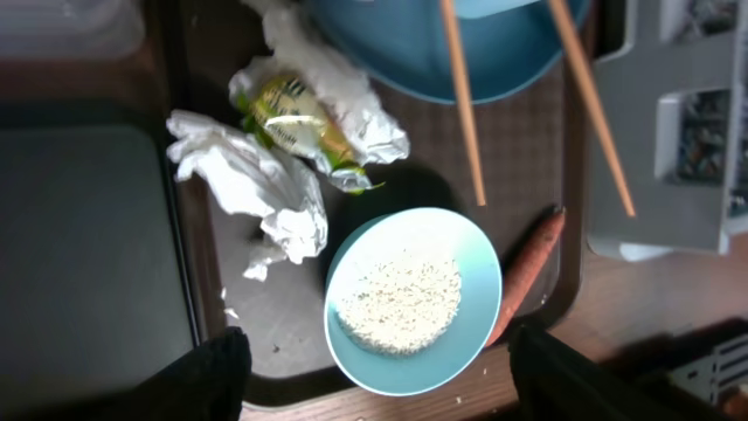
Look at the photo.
If this scene were split into depth-ordered layers for compositing, would the layer for the green-yellow wrapper sit below the layer for the carrot?
[A] yes
[B] no
[B]
If the green-yellow wrapper and the carrot were both pushed rightward across the camera's view, which of the green-yellow wrapper or the carrot would be in the lead?
[A] the green-yellow wrapper
[B] the carrot
[B]
Which would be the incorrect pick if the instruction was 'take the one on the right in this view', the green-yellow wrapper or the carrot?
[A] the green-yellow wrapper
[B] the carrot
[A]
If the image is read out row by row starting from the top, is the green-yellow wrapper reached after the carrot?
[A] yes
[B] no
[B]
